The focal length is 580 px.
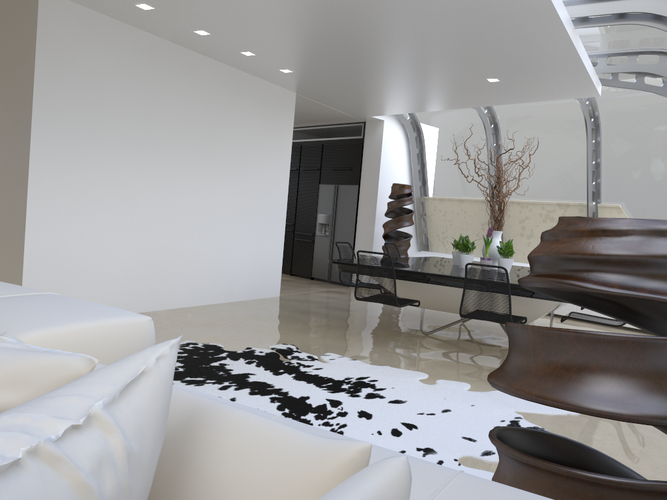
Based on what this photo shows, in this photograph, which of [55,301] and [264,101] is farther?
[264,101]

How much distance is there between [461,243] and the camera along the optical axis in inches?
246

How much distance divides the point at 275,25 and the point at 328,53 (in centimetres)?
91

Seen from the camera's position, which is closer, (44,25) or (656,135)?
(44,25)

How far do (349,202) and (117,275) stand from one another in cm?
512

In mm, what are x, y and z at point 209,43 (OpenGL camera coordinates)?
(-1306, 2176, -6078)

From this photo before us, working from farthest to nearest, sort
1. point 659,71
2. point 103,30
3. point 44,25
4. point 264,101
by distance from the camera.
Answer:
point 264,101 > point 659,71 > point 103,30 > point 44,25

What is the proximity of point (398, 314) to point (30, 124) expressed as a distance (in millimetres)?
4721

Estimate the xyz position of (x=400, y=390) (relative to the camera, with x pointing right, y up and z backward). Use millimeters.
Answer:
(473, -985, -4054)

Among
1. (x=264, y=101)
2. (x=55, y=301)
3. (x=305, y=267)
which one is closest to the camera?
(x=55, y=301)

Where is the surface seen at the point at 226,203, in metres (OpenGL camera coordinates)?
(-1.33, 0.58, -7.15)

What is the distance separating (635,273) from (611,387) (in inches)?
10.9

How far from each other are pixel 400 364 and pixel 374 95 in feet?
14.1

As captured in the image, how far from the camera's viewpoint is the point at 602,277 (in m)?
1.41

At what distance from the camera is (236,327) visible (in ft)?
19.0

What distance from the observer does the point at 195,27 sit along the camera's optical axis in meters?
5.59

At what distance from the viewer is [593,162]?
27.0ft

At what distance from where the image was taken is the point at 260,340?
5.30m

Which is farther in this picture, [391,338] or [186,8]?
[391,338]

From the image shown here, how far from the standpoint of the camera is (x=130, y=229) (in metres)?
5.95

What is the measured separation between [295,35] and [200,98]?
1.58 m

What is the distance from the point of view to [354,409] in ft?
11.6

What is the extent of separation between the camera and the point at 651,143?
773cm
